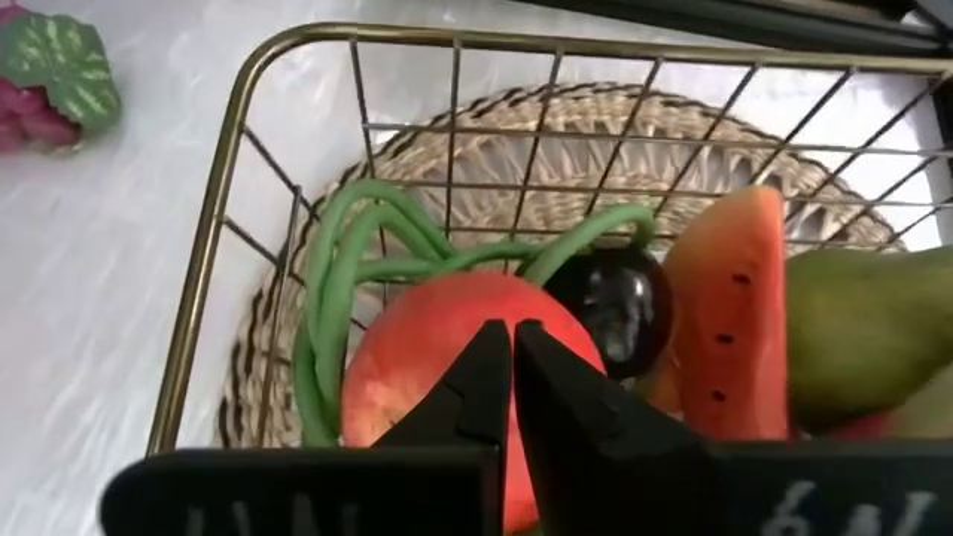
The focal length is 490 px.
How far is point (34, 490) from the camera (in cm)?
18.8
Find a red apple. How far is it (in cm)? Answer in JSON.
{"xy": [425, 350], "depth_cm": 12.8}
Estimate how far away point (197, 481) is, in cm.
3.4
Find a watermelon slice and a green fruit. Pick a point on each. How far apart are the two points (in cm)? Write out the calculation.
Watermelon slice: at (733, 313), depth ≈ 14.8 cm
Green fruit: at (871, 320), depth ≈ 15.3 cm
Gap in the image plane ≈ 4.8 cm
Depth gap = 15.3 - 14.8 = 0.5 cm
Straight-line distance = √(gap in the image plane² + depth gap²) = √(4.8² + 0.5²) = 4.8 cm
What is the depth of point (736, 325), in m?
0.15
